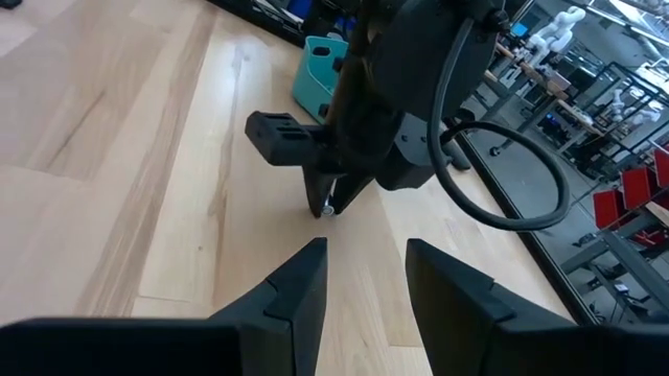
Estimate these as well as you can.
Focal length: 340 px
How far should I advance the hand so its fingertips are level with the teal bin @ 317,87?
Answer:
0.375 m forward.
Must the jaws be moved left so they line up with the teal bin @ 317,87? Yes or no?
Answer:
yes
